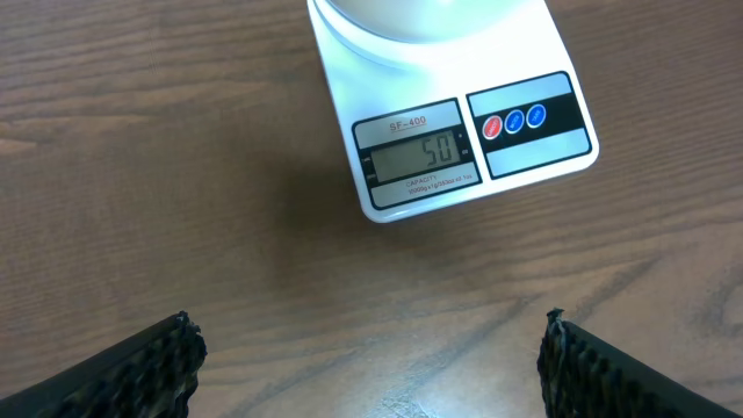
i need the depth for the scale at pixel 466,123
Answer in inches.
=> ~9.0 inches.
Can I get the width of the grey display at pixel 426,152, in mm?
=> ~19 millimeters.
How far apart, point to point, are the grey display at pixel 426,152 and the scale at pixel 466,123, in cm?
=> ~3.1 centimeters.
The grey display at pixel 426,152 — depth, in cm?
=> ~22.6 centimeters.
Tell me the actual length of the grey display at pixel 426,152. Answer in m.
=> ~0.051 meters.
